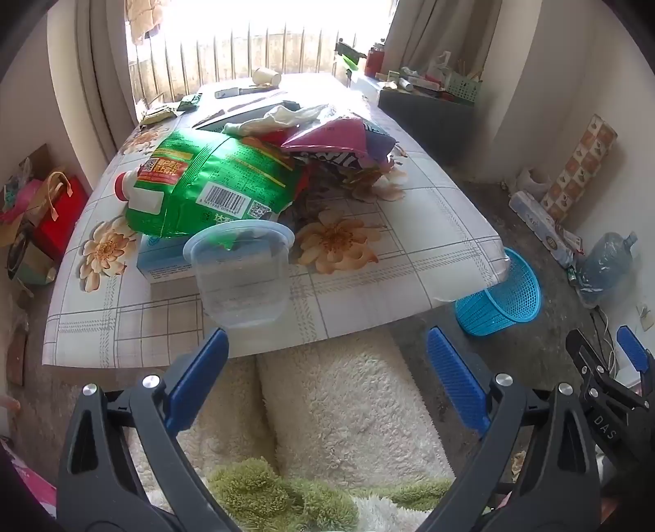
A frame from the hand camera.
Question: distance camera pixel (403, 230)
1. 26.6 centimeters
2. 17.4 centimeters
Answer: 1. 26.6 centimeters

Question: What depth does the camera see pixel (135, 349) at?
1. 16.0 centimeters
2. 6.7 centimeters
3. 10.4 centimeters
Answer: 1. 16.0 centimeters

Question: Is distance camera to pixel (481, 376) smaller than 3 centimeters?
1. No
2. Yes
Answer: 1. No

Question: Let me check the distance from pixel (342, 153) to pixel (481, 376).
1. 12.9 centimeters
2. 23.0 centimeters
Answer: 2. 23.0 centimeters

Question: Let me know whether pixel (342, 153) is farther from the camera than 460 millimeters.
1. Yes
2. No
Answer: 2. No

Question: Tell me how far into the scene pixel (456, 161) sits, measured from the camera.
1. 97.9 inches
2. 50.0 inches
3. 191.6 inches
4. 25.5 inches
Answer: 2. 50.0 inches

